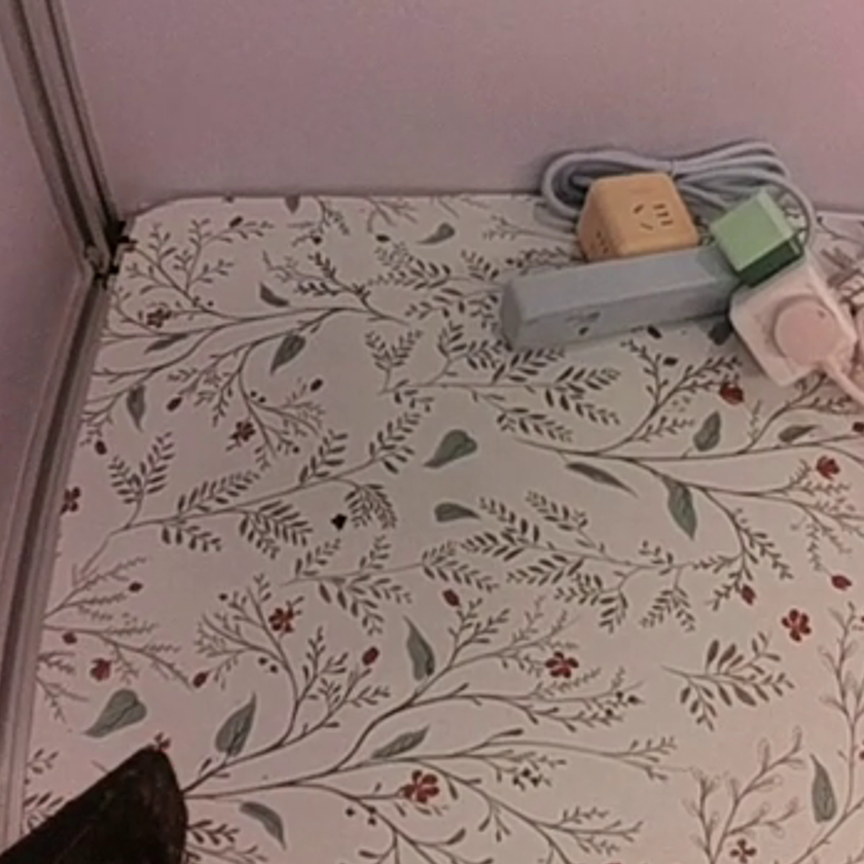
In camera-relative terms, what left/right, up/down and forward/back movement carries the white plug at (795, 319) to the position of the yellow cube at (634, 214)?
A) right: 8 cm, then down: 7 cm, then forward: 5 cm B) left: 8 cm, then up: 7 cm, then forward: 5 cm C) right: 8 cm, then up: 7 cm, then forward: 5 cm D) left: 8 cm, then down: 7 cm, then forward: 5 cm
B
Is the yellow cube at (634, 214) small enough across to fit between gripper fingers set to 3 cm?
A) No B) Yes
A
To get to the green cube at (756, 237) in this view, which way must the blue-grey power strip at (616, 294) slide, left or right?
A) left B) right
B
